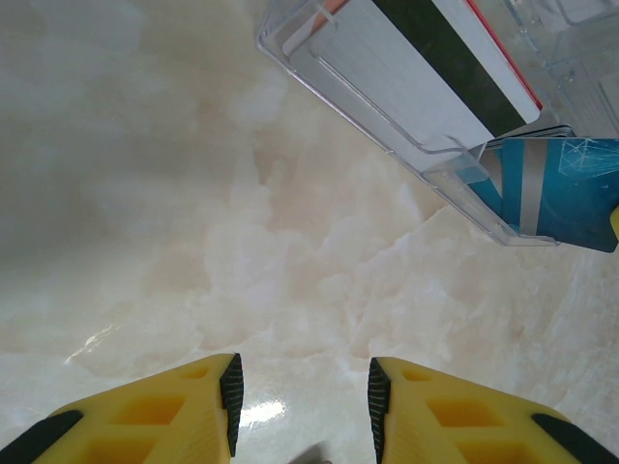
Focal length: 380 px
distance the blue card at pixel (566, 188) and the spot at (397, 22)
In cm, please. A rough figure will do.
11 centimetres
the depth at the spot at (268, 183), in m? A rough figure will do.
0.14 metres
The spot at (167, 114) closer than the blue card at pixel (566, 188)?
yes
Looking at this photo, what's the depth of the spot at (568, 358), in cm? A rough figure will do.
33 centimetres
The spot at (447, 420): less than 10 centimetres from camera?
yes
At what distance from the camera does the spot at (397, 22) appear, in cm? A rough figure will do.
12 centimetres
